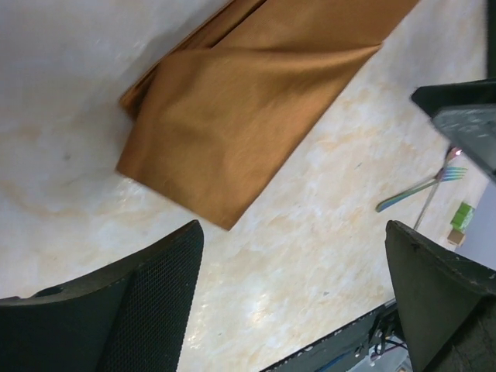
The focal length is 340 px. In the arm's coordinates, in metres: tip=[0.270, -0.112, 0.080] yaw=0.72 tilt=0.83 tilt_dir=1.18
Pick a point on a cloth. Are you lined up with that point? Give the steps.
Cloth: at (228, 102)
Going straight down, the gripper lands at: (229, 188)
Error right in the image: about 0.003 m
Error up in the image: about 0.046 m
Image right, in the arm's axes = (cos(yaw), sin(yaw)) = (cos(0.72), sin(0.72)) = (0.752, 0.659)
Image up, in the arm's axes = (-sin(yaw), cos(yaw)) = (-0.659, 0.752)
Move = error right * image right + error up * image up = 0.003 * (0.752, 0.659) + 0.046 * (-0.659, 0.752) = (-0.028, 0.037) m
Target = tip + move = (0.270, -0.112) + (-0.028, 0.037) = (0.242, -0.075) m
Distance to move = sqrt((-0.028)^2 + 0.037^2) = 0.046 m
Lined up (within 0.02 m)? 0.046 >= 0.02, so no
